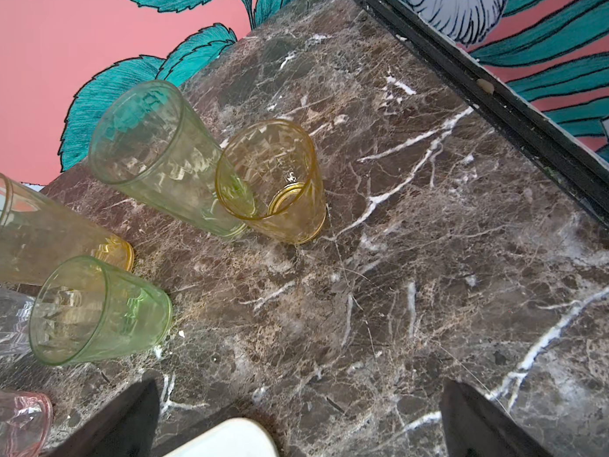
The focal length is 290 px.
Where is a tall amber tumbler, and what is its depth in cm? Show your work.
Pixel: (288, 209)
Opposite edges: (217, 197), (320, 174)
Apparent size = √((320 − 217)² + (197 − 174)²) = 106 px
Actual size ≈ 8.3 cm
Depth = focal length × actual size ÷ apparent size = 290 × 8.3 ÷ 106 = 22.7 cm
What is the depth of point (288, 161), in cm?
28.0
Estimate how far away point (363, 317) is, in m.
0.255
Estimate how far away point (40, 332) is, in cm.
25.1
